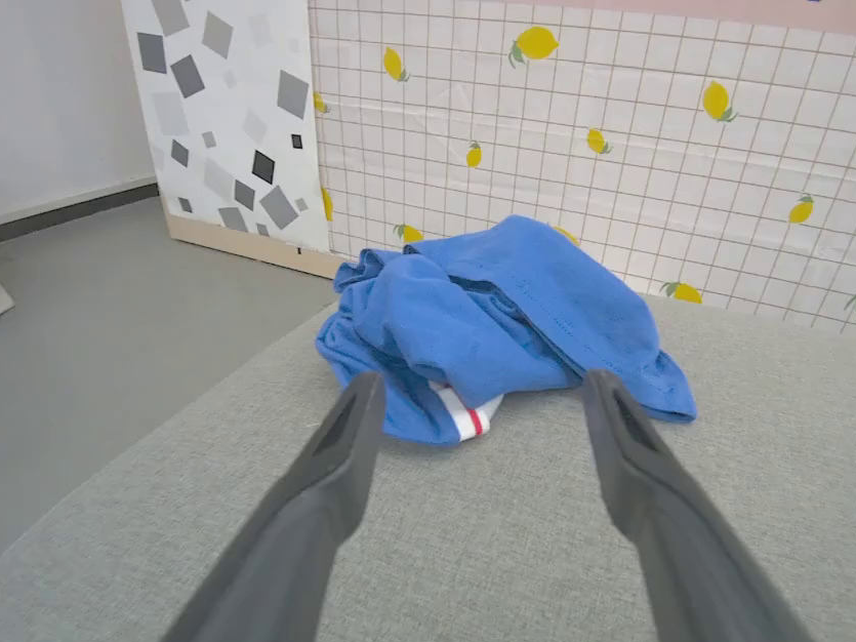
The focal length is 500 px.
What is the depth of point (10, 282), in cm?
121.0
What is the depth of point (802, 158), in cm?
78.3
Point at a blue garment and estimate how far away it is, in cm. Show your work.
Position in the image: (487, 314)
Endpoints: (317, 346), (650, 314)
Apparent size = √((650 - 317)² + (346 - 314)²) = 335 px
Real size ≈ 20.6 cm
Distance = focal length · real size / apparent size = 500 · 20.6 / 335 = 30.7 cm
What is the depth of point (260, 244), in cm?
131.1
